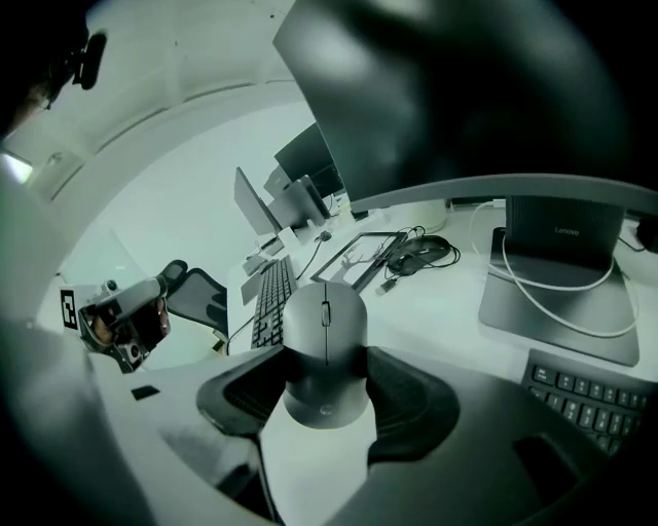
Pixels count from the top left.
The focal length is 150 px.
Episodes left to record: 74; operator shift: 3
### Which of the point at <253, 346> and the mouse at pixel <324, 324> is at the greater distance from the camera?
point at <253, 346>

### Who is nearer to the camera, the point at <219, 272> or the point at <298, 163>?
point at <298, 163>

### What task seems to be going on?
Moving a computer mouse at a desk

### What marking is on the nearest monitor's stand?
The stand has the word "Lenovo" on it in light letters.

### How far does the camera sit from the point at <224, 176>? Measure in centimetres.
157.5

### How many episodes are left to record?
There are 74 episodes left to record.

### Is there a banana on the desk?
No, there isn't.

